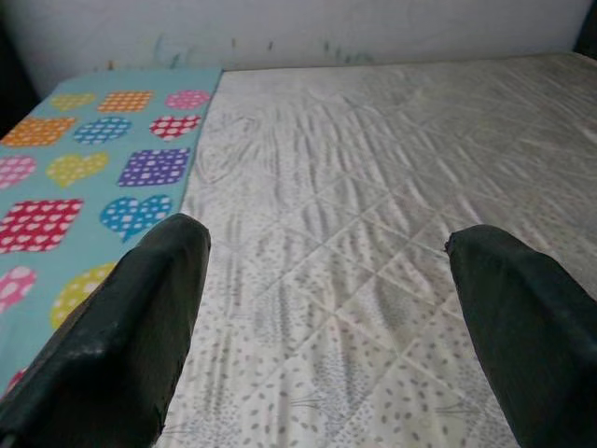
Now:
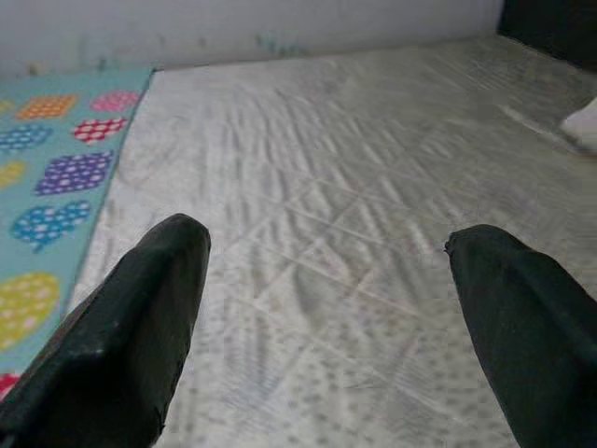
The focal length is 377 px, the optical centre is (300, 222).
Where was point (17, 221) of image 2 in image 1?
[105, 210]
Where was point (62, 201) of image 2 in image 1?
[145, 193]
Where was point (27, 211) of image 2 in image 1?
[113, 201]
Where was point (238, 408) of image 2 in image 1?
[329, 416]
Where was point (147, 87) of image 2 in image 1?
[217, 87]
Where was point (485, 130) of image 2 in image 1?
[565, 153]
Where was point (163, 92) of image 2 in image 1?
[233, 93]
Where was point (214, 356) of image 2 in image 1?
[302, 361]
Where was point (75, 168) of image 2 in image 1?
[154, 162]
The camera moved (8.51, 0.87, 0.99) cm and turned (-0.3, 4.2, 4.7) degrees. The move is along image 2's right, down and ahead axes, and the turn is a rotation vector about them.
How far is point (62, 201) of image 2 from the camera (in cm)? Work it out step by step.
In image 1: (145, 193)
Lens distortion: small
Without the rotation = (145, 193) rotated by (0.3, -4.2, -4.7) degrees = (110, 204)
Shift in x = 110 − 62 = 48 px
Pixels from centre = 110 − 300 = -190 px
Depth = (focal length × move right − pixels from centre × move ahead) ÷ shift = (377 × 8.51 − (-190) × 0.99) ÷ 48 = (3208.27 − (-188.1)) ÷ 48 = 3396.37 ÷ 48 = 70.8 cm
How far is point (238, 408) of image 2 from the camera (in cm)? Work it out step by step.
In image 1: (329, 416)
Lens distortion: small
Without the rotation = (329, 416) rotated by (0.3, -4.2, -4.7) degrees = (317, 411)
Shift in x = 317 − 238 = 79 px
Pixels from centre = 317 − 300 = 17 px
Depth = (focal length × move right − pixels from centre × move ahead) ÷ shift = (377 × 8.51 − 17 × 0.99) ÷ 79 = (3208.27 − 16.83) ÷ 79 = 3191.44 ÷ 79 = 40.4 cm
